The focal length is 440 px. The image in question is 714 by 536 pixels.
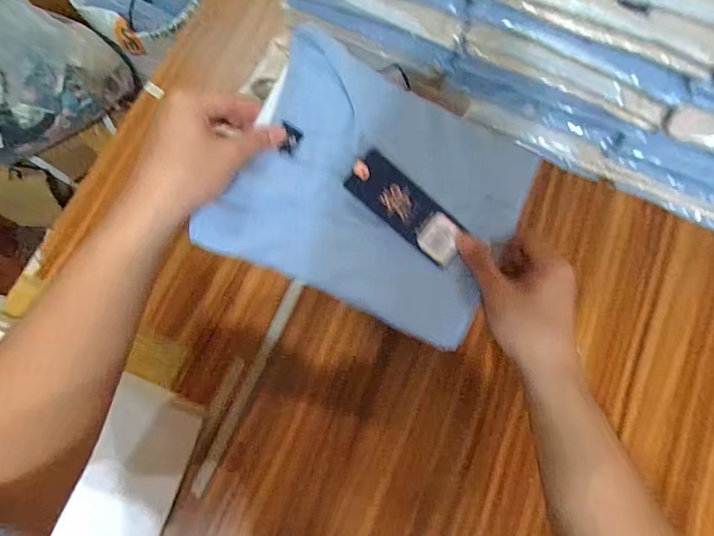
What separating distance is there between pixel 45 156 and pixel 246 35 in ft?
2.884

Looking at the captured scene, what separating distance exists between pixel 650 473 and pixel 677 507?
0.043 meters

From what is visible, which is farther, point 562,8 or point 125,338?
point 562,8

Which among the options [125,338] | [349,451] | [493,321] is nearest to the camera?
[125,338]

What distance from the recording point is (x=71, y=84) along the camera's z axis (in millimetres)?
1052

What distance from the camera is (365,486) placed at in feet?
1.538

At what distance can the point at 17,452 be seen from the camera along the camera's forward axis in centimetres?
27.5

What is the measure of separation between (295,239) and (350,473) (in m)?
0.263

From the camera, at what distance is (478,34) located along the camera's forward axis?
441mm

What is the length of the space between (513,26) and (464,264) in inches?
9.19

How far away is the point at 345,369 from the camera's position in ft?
1.630

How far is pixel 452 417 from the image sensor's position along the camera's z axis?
0.489 metres

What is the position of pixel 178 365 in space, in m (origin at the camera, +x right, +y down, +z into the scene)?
(-0.200, 0.109, 0.490)

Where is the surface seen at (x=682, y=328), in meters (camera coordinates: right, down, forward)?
(0.388, 0.072, 0.523)

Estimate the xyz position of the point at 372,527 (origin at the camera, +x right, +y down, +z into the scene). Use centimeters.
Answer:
(1.6, 27.2, 46.0)

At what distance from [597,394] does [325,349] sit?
1.028 ft

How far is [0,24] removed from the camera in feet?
3.069

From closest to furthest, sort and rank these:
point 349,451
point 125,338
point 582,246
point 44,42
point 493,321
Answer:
1. point 125,338
2. point 493,321
3. point 349,451
4. point 582,246
5. point 44,42

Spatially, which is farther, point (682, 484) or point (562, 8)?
point (682, 484)

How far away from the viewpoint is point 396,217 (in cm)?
39.5

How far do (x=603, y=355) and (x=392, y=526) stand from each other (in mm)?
305

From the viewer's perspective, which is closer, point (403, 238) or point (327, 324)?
point (403, 238)

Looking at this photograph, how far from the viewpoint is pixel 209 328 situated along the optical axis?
1.640 feet
